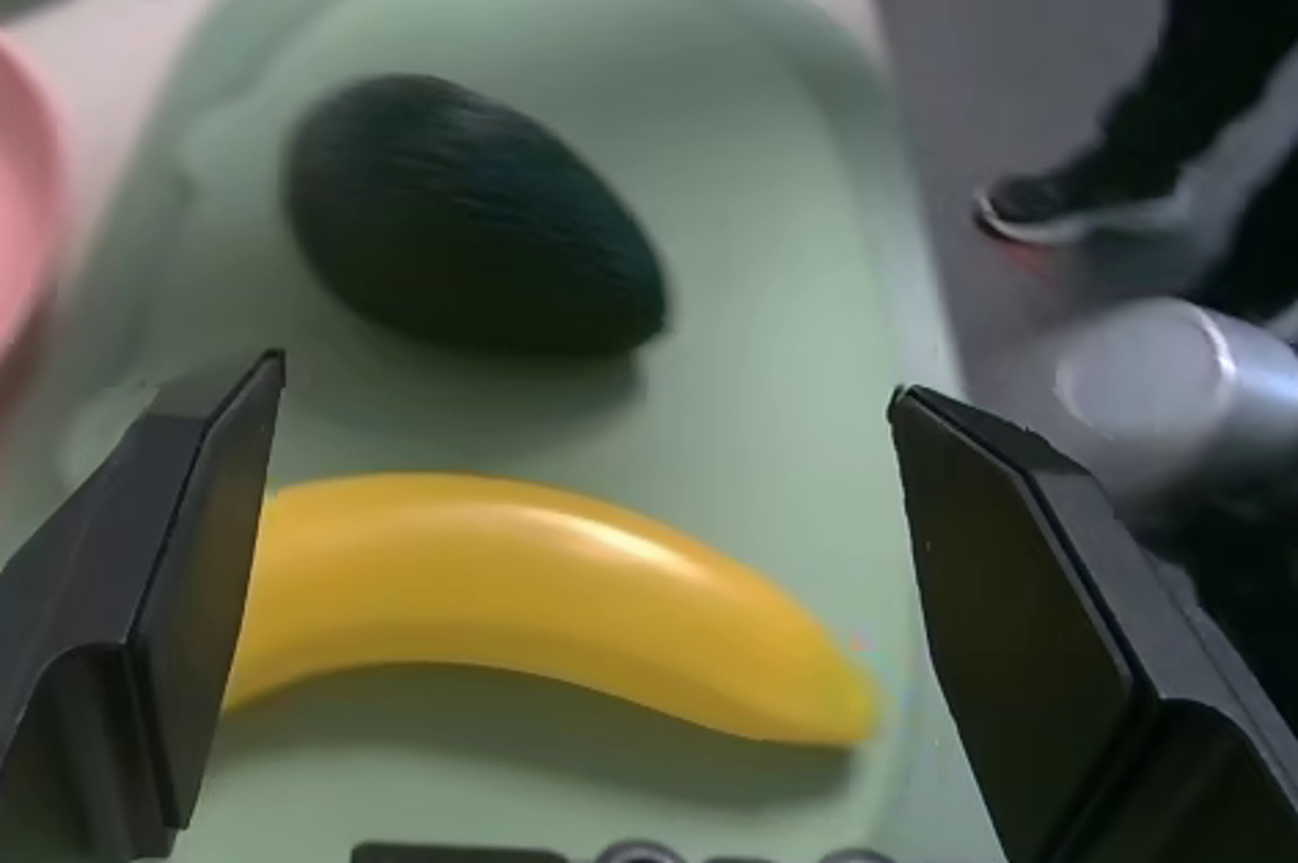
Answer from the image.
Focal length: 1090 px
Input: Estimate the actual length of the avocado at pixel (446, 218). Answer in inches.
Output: 3.1
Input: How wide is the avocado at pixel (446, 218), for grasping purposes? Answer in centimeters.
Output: 4.8
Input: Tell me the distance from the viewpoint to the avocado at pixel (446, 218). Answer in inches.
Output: 7.8
